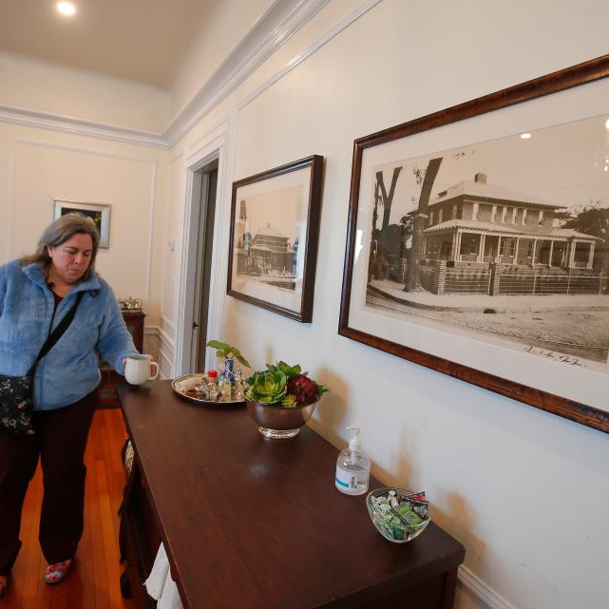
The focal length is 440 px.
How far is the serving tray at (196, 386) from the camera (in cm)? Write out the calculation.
Edges: (171, 383), (245, 395)
True size ≈ 30.3 cm
Apparent size = √((245 − 171)² + (395 − 383)²) = 75 px
Depth = focal length × true size / apparent size = 440 × 30.3 / 75 = 177.8 cm
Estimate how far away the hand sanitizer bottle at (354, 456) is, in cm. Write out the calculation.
Edges: (356, 426), (350, 495)
True size ≈ 17.6 cm
Apparent size = √((356 − 350)² + (495 − 426)²) = 69 px
Depth = focal length × true size / apparent size = 440 × 17.6 / 69 = 112.2 cm
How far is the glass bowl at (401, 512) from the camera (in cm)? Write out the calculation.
Edges: (369, 516), (430, 516)
True size ≈ 12.9 cm
Apparent size = 430 − 369 = 61 px
Depth = focal length × true size / apparent size = 440 × 12.9 / 61 = 93.0 cm
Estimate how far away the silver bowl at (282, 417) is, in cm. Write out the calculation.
Edges: (246, 403), (316, 405)
True size ≈ 21.7 cm
Apparent size = √((316 − 246)² + (405 − 403)²) = 70 px
Depth = focal length × true size / apparent size = 440 × 21.7 / 70 = 136.4 cm
